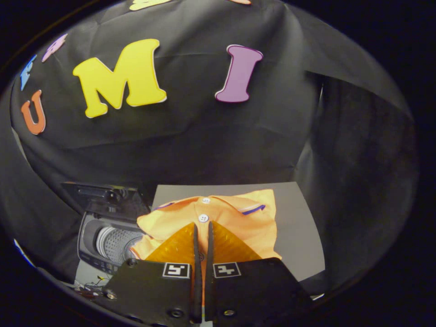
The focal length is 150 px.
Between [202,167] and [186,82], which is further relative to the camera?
[202,167]

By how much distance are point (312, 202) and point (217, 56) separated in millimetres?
815

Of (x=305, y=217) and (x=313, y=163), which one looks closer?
(x=305, y=217)

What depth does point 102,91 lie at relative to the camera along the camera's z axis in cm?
34.6

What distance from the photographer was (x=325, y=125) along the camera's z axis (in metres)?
0.455

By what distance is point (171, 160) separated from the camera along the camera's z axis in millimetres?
671

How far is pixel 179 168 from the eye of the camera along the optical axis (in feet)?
2.371

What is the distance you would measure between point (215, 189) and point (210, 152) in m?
0.360

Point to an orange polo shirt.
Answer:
(245, 217)

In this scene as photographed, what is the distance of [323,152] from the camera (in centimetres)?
50.3

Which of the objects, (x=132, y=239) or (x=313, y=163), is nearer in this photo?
(x=132, y=239)

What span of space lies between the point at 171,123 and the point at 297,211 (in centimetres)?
53.8

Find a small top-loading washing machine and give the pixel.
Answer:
[92,247]

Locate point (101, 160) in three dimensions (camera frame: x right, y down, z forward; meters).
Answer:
(-0.606, -0.017, 0.591)

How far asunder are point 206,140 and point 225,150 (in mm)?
114

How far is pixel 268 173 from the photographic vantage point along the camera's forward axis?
759 mm

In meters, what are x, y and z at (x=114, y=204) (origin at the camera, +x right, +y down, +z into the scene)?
(-0.324, 0.149, 0.359)

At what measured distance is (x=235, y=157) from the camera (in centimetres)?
71.1

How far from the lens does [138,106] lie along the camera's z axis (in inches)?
17.61
